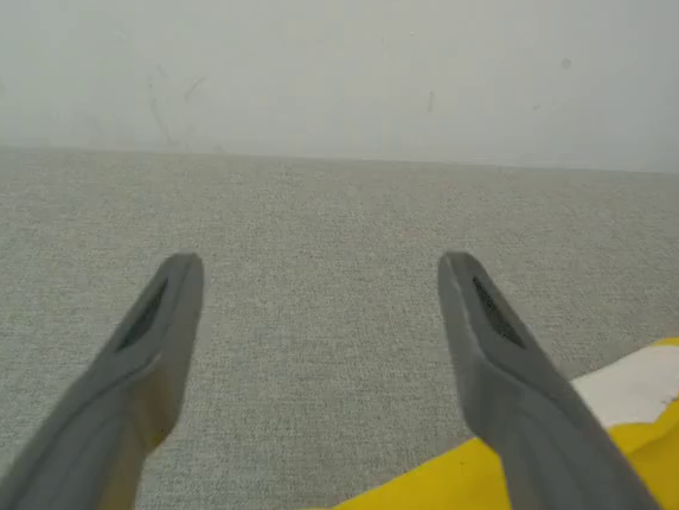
### Looking at this photo, would you say point (210, 477) is nearer to the camera than point (653, 134)?
yes

### Looking at this photo, would you say point (5, 2) is nearer to the camera than point (8, 303)?
no

### Looking at this photo, would you say point (583, 340) is nearer to the camera than point (536, 151)?
yes

### Distance, point (210, 477) to point (583, 340)?
17 cm

### For this image, determine the depth of point (492, 49).
53 cm

### How far do you reckon point (5, 2) is from point (653, 134)?
64 cm

